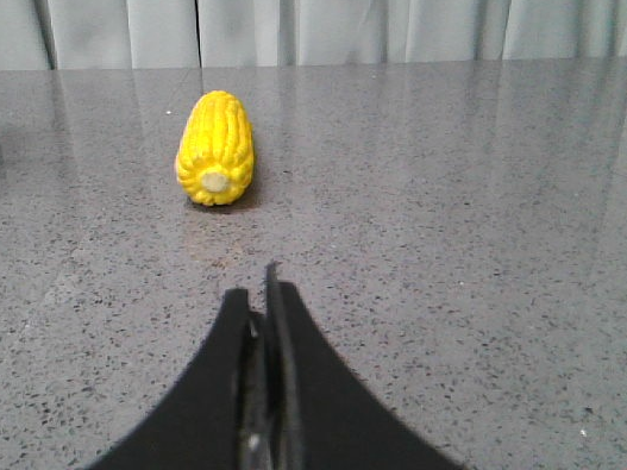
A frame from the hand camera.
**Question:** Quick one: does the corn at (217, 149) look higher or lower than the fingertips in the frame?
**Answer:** In the frame, the corn at (217, 149) appears higher than the fingertips.

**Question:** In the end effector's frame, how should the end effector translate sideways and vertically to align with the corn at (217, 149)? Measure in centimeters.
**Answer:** Move the gripper 2.6 centimeters left and 4.6 centimeters down.

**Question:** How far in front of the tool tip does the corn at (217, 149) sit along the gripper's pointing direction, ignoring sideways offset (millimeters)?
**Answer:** 252 millimeters in the pointing direction.

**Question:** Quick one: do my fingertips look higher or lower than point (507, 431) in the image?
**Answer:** In the image, the fingertips appear higher than point (507, 431).

